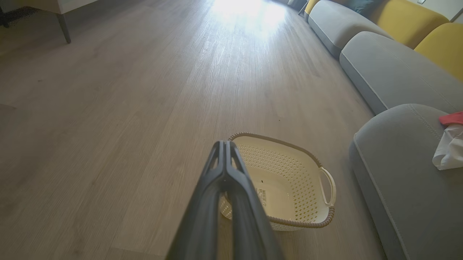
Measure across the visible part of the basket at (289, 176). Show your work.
Real size ~ 25.3 cm
Endpoints: (270, 137), (314, 227)
Size in the image = sqrt((314 - 270)**2 + (227 - 137)**2) = 100 px
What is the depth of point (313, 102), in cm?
107.0
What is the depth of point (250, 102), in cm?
90.6
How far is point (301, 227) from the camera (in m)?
0.39
